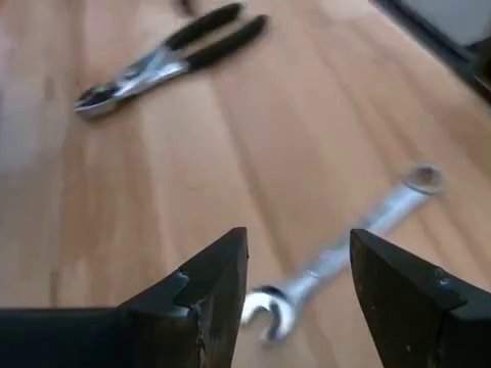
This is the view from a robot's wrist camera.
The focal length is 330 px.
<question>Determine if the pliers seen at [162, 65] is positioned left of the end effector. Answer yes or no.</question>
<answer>Yes.</answer>
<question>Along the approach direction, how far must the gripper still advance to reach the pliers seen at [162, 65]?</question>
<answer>148 mm.</answer>
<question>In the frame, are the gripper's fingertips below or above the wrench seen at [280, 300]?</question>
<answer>Above.</answer>
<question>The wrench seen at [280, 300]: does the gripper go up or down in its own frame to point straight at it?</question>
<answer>Down.</answer>
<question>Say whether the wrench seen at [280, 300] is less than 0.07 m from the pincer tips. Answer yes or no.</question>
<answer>Yes.</answer>
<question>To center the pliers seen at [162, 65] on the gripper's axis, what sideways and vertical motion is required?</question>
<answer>Left: 88 mm; up: 56 mm.</answer>
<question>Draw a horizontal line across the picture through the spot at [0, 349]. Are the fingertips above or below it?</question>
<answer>Above.</answer>
